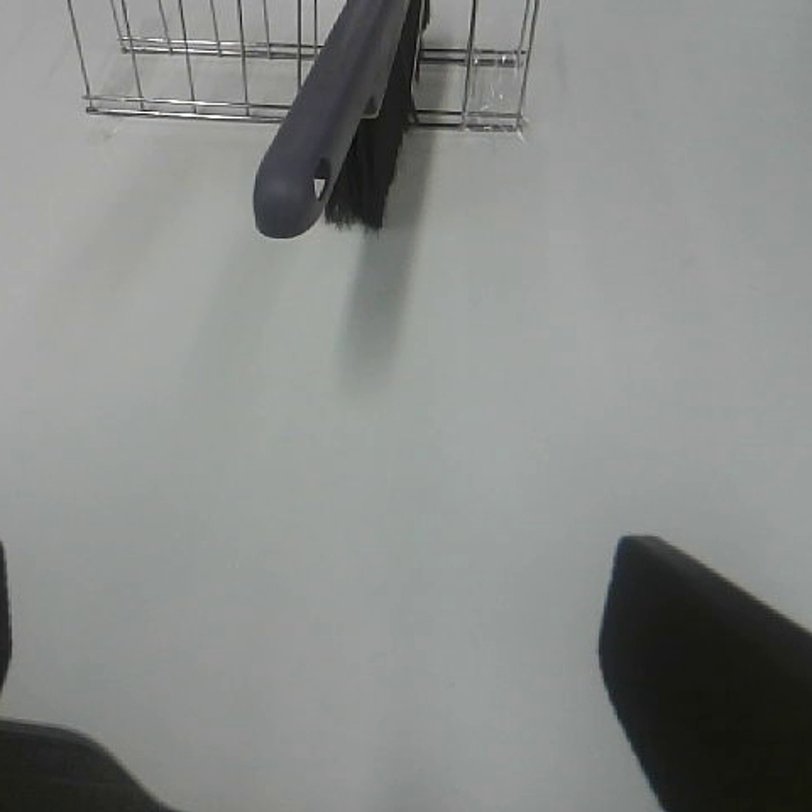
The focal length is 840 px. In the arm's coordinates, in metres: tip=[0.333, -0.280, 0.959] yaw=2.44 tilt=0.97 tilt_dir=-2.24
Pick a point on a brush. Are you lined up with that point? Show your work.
Brush: at (340, 110)
Where the gripper would land if lowered vertically: below the picture
Gap right in the picture ≈ 0.015 m
Gap up in the picture ≈ 0.263 m
Picture right, in the arm's axes = (cos(yaw), sin(yaw)) = (cos(2.44), sin(2.44)) = (-0.764, 0.645)
Picture up, in the arm's axes = (-sin(yaw), cos(yaw)) = (-0.645, -0.764)
Move = gap right × picture right + gap up × picture up = 0.015 × (-0.764, 0.645) + 0.263 × (-0.645, -0.764) = (-0.181, -0.191) m
Goal = tip + move = (0.333, -0.280) + (-0.181, -0.191) = (0.152, -0.471) m
Length of the move = √((-0.181)² + (-0.191)²) = 0.263 m
Lined up (within 0.02 m)? 0.263 ≥ 0.02, so no
